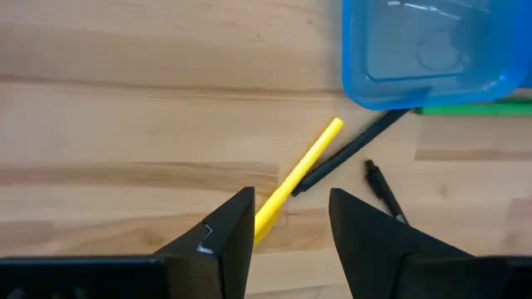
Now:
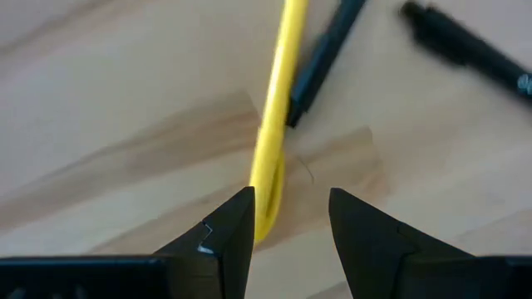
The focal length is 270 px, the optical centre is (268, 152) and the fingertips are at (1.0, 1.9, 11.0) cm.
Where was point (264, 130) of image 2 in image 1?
[279, 190]
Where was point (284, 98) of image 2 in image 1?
[299, 182]
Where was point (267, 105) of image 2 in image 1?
[288, 181]
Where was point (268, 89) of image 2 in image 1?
[293, 170]
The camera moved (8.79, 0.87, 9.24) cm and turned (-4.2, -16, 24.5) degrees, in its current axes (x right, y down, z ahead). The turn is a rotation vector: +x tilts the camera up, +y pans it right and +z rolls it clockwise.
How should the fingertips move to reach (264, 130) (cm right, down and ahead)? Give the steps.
Match in image 1: (279, 190)
Lens distortion: small
Corrected for the turn = (279, 190) rotated by (4.2, 16, -24.5) degrees = (366, 147)
Disparity in x = 366 − 264 = 102 px
Pixels from centre = 366 − 268 = 98 px
Depth = (focal length × move right − pixels from centre × move ahead) / disparity = (270 × 8.79 − 98 × 9.24) / 102 = (2373.3 − 905.52) / 102 = 1467.78 / 102 = 14.4 cm
Right of the camera = (x − centre x) × depth / focal length = (264 − 268) × 14.4 / 270 = -0.2 cm
Down from the camera = (y − centre y) × depth / focal length = (130 − 152) × 14.4 / 270 = -1.2 cm
From the fingertips = (right, down, depth) − fingertips = (-0.2, -1.2, 14.4) − (1.0, 1.9, 11.0) = (-1.2, -3.1, 3.4) cm
Between the fingers? no
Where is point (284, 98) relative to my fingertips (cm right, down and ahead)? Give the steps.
Match in image 1: (299, 182)
Lens distortion: small
Corrected for the turn = (299, 182) rotated by (4.2, 16, -24.5) degrees = (384, 131)
Disparity in x = 384 − 284 = 100 px
Pixels from centre = 384 − 268 = 116 px
Depth = (focal length × move right − pixels from centre × move ahead) / disparity = (270 × 8.79 − 116 × 9.24) / 100 = (2373.3 − 1071.84) / 100 = 1301.46 / 100 = 13.0 cm
Right of the camera = (x − centre x) × depth / focal length = (284 − 268) × 13.0 / 270 = 0.8 cm
Down from the camera = (y − centre y) × depth / focal length = (98 − 152) × 13.0 / 270 = -2.6 cm
From the fingertips = (right, down, depth) − fingertips = (0.8, -2.6, 13.0) − (1.0, 1.9, 11.0) = (-0.2, -4.5, 2.0) cm
Between the fingers? no
